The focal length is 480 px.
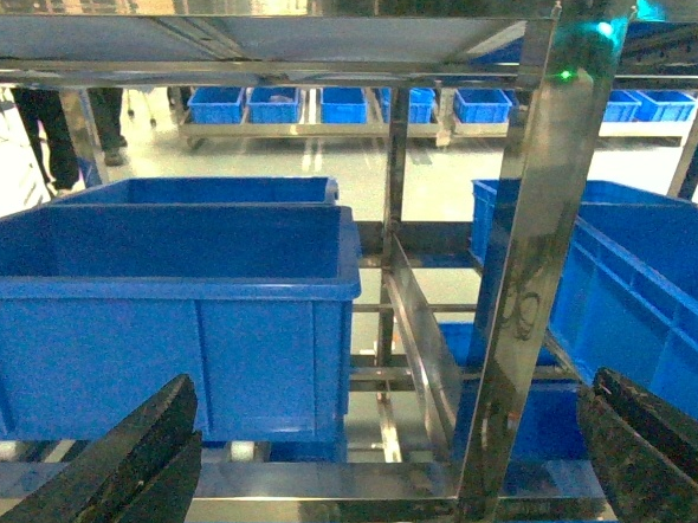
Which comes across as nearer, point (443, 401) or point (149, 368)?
point (149, 368)

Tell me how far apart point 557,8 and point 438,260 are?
34.47 inches

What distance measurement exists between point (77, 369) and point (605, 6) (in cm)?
46.9

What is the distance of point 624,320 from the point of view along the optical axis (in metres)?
0.472

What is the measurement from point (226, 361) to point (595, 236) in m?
0.407

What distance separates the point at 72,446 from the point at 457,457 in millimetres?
370

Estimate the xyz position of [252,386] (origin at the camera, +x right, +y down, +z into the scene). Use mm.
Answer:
(-88, 115, 436)

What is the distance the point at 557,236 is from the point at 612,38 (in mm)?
108

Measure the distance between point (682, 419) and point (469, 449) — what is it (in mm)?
325

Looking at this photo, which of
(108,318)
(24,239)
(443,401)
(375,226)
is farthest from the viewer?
(375,226)

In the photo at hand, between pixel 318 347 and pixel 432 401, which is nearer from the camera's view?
pixel 318 347

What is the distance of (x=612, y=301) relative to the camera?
49.7 centimetres

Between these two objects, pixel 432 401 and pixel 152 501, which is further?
pixel 432 401

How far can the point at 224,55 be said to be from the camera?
453 millimetres

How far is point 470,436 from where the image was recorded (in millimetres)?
369

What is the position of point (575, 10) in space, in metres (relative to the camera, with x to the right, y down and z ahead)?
(0.108, -0.120, 0.229)

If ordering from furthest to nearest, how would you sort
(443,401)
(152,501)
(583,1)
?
(443,401) > (583,1) > (152,501)

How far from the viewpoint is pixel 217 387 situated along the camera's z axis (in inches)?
17.17

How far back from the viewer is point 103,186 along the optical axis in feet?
3.124

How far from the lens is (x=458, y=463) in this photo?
401 millimetres

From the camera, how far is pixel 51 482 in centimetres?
7.1

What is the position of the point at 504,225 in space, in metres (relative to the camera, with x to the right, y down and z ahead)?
(0.096, -0.022, 0.294)

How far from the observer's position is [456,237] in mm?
1100
